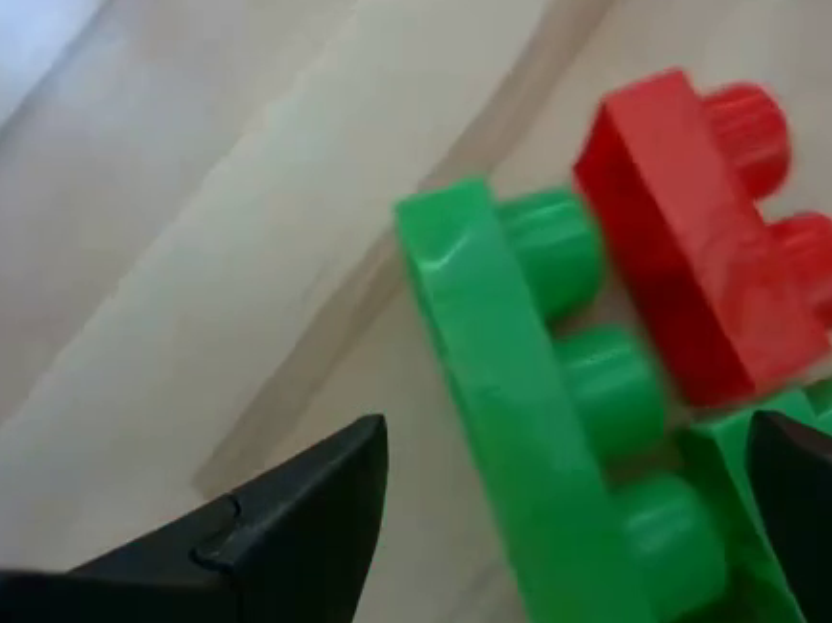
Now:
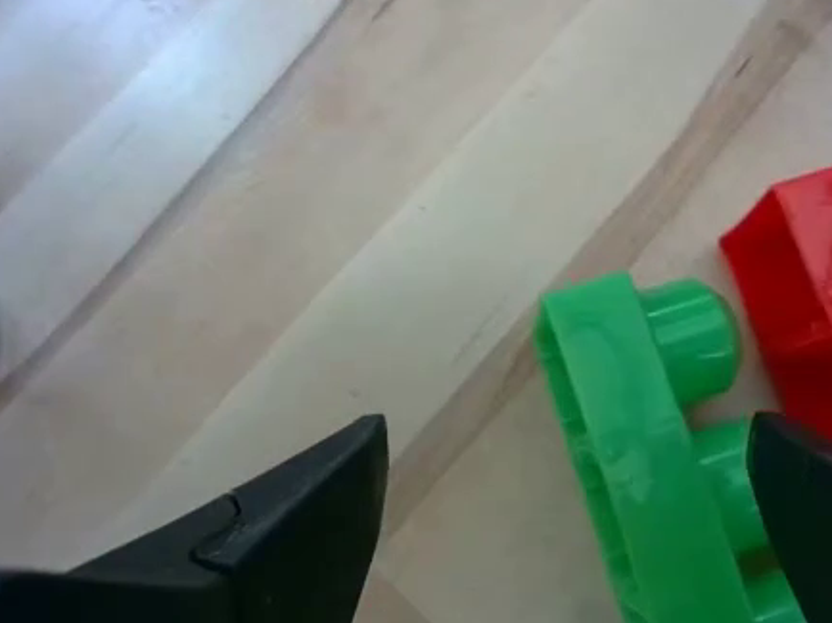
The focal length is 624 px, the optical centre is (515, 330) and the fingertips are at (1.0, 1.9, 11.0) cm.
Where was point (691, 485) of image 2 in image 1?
[552, 397]
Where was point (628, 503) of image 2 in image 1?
[493, 421]
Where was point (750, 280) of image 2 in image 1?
[600, 196]
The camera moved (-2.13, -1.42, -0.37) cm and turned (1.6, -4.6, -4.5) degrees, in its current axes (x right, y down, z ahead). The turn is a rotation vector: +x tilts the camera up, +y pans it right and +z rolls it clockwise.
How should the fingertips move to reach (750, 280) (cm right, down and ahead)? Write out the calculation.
In image 1: (600, 196)
Lens distortion: small
Corrected for the turn = (600, 196) rotated by (-1.6, 4.6, 4.5) degrees = (661, 221)
Disparity in x = 661 − 750 = -89 px
Pixels from centre = 661 − 515 = 146 px
Depth = (focal length × move right − pixels from centre × move ahead) / disparity = (624 × (-2.13) − 146 × (-0.37)) / (-89) = (-1329.12 − (-54.02)) / (-89) = -1275.1 / (-89) = 14.3 cm
Right of the camera = (x − centre x) × depth / focal length = (750 − 515) × 14.3 / 624 = 5.4 cm
Down from the camera = (y − centre y) × depth / focal length = (280 − 330) × 14.3 / 624 = -1.1 cm
Offset = (right, down, depth) − fingertips = (5.4, -1.1, 14.3) − (1.0, 1.9, 11.0) = (4.4, -3.0, 3.3) cm
Between the fingers? no
